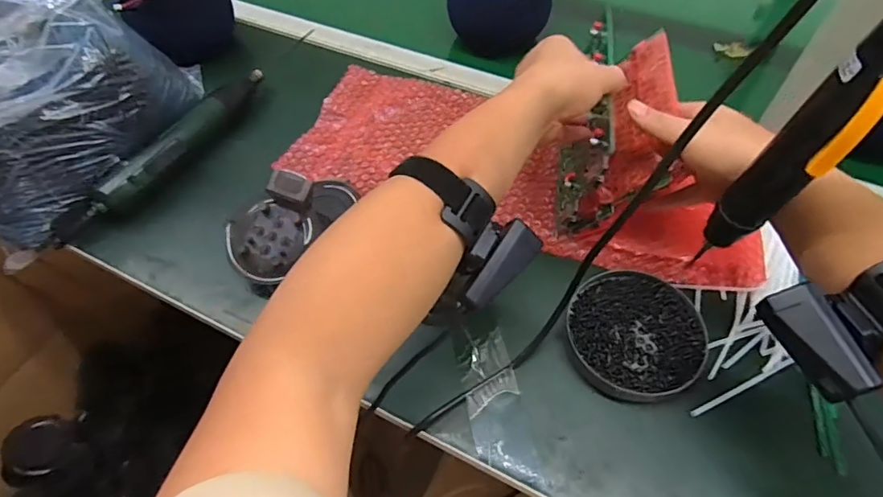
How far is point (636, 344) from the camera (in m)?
0.421
